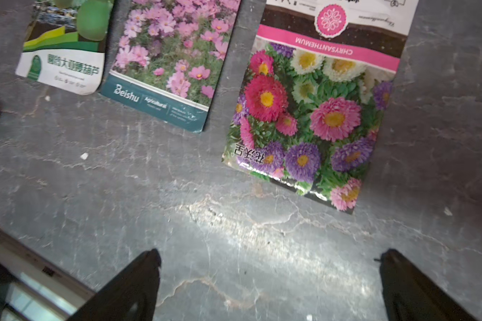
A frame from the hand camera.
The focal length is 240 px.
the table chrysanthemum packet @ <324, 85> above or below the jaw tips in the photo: Above.
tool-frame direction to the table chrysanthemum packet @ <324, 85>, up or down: Up.
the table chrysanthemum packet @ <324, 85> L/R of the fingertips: Right.
